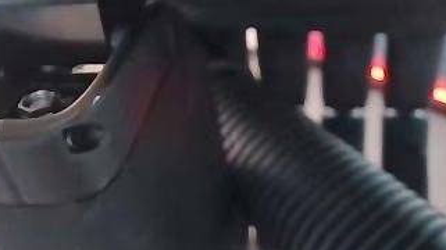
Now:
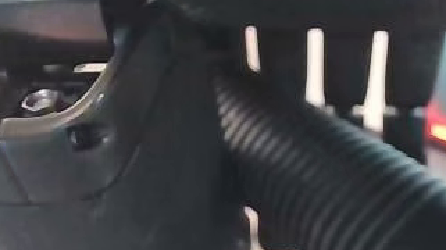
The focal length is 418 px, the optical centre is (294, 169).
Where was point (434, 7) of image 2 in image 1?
on the gripper
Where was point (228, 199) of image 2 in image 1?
on the gripper
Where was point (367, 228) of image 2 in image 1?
moved
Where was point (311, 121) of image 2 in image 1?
on the gripper
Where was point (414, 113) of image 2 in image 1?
on the gripper
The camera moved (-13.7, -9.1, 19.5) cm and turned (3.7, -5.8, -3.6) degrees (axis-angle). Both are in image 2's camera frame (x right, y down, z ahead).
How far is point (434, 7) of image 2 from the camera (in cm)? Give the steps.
In image 1: it moves with the camera, so can't triangulate
Estimated depth ≈ 6.8 cm
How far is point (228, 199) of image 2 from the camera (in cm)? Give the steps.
In image 1: it moves with the camera, so can't triangulate
Estimated depth ≈ 8.4 cm
